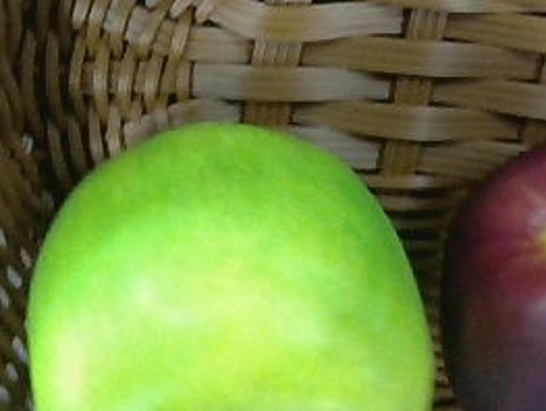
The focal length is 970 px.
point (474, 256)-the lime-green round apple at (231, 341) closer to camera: the lime-green round apple at (231, 341)
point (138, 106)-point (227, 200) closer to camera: point (227, 200)
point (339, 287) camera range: 18.0 centimetres
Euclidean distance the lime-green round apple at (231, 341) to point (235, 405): 1.3 centimetres
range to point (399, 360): 18.8 centimetres
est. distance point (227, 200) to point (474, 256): 5.7 centimetres
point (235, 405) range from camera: 17.8 centimetres
